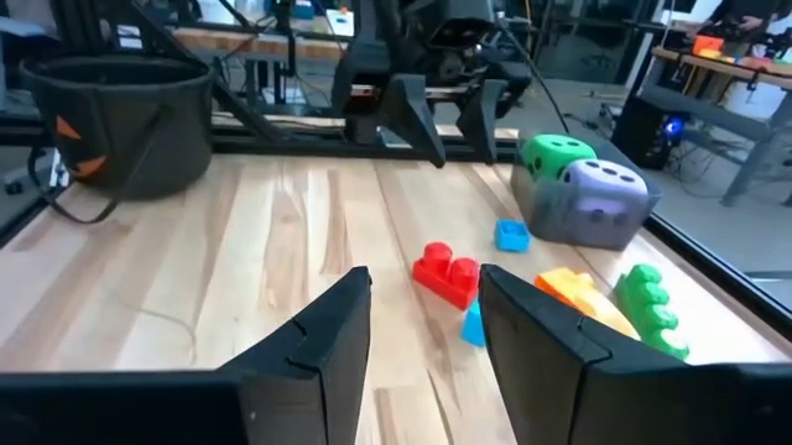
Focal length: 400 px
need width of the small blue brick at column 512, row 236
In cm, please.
3.7
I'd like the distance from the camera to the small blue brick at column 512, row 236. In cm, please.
45.5
